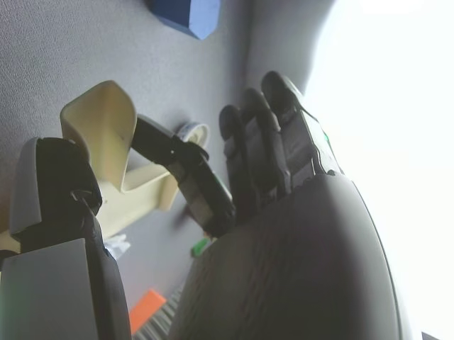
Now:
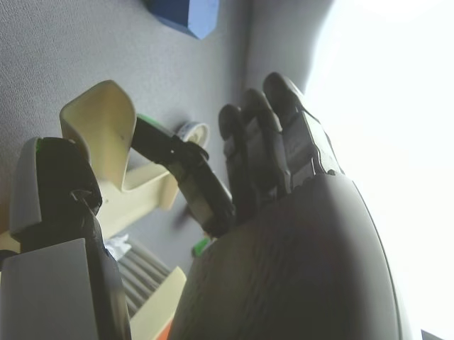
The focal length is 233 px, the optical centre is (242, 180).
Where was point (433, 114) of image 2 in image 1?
[433, 115]
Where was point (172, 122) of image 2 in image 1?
[172, 122]
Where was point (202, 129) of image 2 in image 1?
[202, 130]
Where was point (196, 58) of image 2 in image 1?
[197, 58]
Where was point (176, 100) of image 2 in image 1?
[177, 100]
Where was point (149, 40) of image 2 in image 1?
[150, 39]
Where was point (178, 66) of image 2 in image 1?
[179, 67]
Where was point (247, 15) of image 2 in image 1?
[248, 15]
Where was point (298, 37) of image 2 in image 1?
[298, 38]
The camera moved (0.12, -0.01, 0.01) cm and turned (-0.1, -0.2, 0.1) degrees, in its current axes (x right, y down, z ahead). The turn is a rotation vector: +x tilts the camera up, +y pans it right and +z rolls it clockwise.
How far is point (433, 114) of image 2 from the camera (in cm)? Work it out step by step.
In image 1: (433, 115)
Lens distortion: small
With the camera's turn undone = (433, 115) rotated by (0.1, 0.2, -0.1) degrees = (434, 114)
Parallax in x = 434 − 433 = 1 px, too small to triangulate
Estimated depth ≈ 22.3 cm
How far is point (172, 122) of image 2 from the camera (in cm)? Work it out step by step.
In image 1: (172, 122)
Lens distortion: small
With the camera's turn undone = (172, 122) rotated by (0.1, 0.2, -0.1) degrees = (173, 122)
Parallax in x = 173 − 172 = 1 px, too small to triangulate
Estimated depth ≈ 23.5 cm
